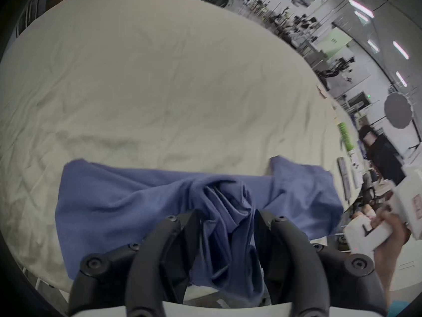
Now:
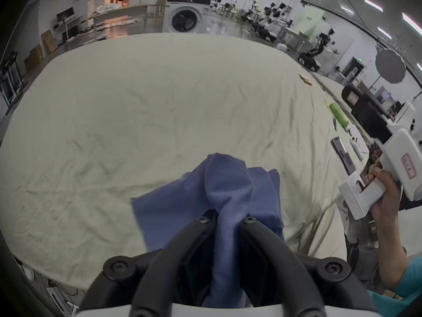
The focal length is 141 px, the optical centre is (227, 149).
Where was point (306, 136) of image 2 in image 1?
[317, 144]
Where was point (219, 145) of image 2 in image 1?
[226, 117]
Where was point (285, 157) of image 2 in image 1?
[296, 159]
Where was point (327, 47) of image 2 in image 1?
[343, 72]
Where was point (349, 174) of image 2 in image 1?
[346, 198]
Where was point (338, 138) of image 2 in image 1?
[342, 158]
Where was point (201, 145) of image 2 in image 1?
[202, 109]
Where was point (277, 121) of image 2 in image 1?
[294, 117]
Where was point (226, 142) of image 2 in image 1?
[236, 117]
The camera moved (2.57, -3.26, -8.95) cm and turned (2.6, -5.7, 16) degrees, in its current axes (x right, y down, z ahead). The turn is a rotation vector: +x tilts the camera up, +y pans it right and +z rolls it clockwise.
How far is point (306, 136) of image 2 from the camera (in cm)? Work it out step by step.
Match in image 1: (317, 144)
Lens distortion: too large to triangulate
Depth ≈ 43.0 cm
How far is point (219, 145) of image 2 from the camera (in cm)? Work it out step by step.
Match in image 1: (226, 117)
Lens distortion: small
Corrected for the turn = (226, 117) rotated by (-2.6, 5.7, -16) degrees = (232, 123)
Parallax in y = 123 - 145 = -22 px
Pixels from centre = 123 - 149 = -26 px
Depth = (focal length × move down - pixels from centre × move ahead) / parallax = (141 × (-3.26) - (-26) × (-8.95)) / (-22) = (-459.66 - 232.7) / (-22) = -692.36 / (-22) = 31.5 cm
